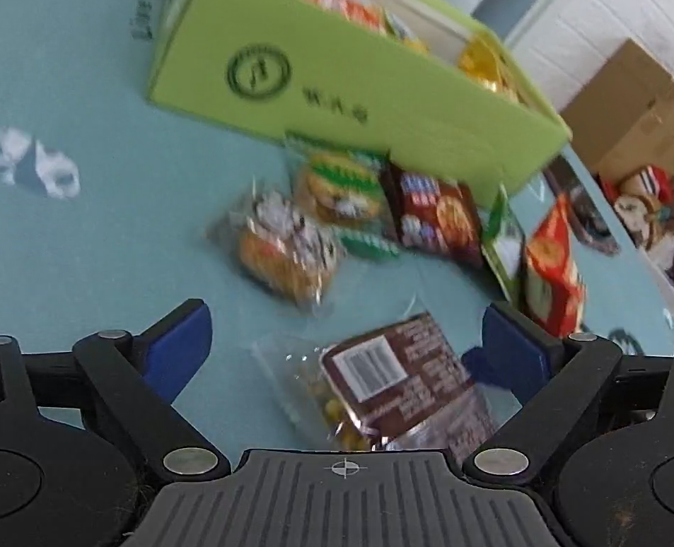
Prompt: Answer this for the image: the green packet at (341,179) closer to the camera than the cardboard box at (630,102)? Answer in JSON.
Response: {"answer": true}

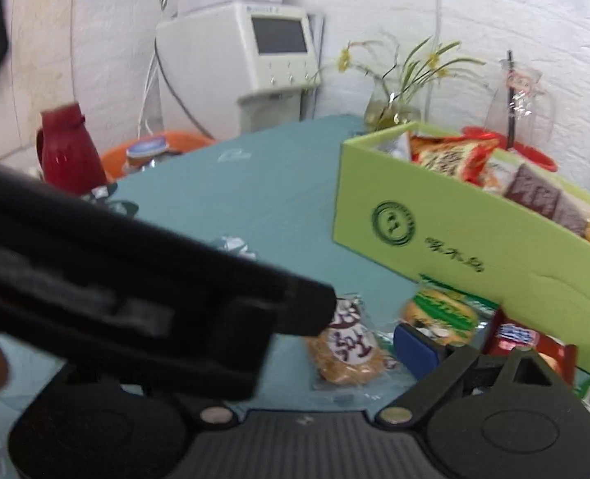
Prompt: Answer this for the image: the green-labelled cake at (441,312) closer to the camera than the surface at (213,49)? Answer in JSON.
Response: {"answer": true}

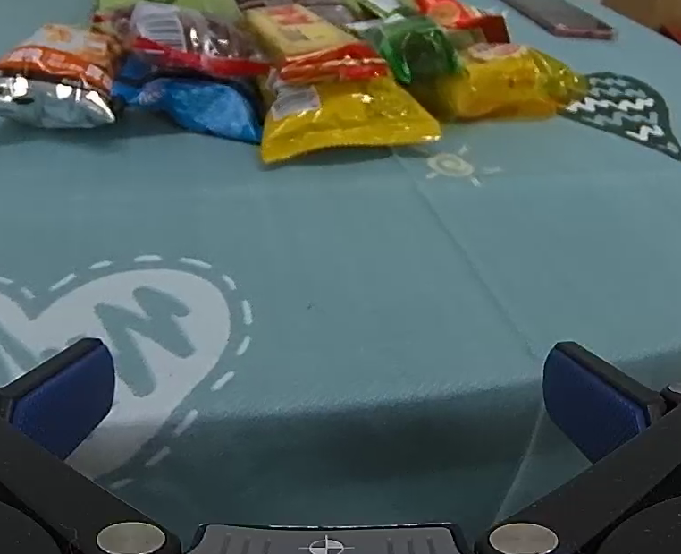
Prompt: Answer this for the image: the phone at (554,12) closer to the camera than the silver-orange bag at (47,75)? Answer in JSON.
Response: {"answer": false}

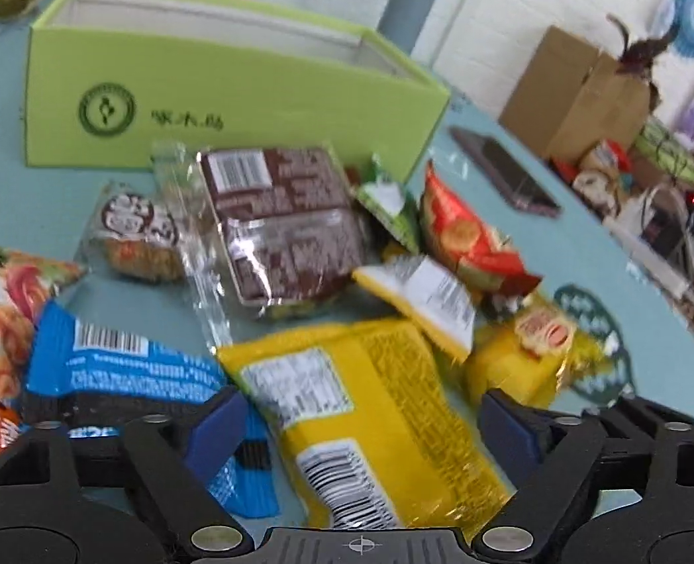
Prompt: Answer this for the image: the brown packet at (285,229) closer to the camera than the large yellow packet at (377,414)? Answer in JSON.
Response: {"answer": false}

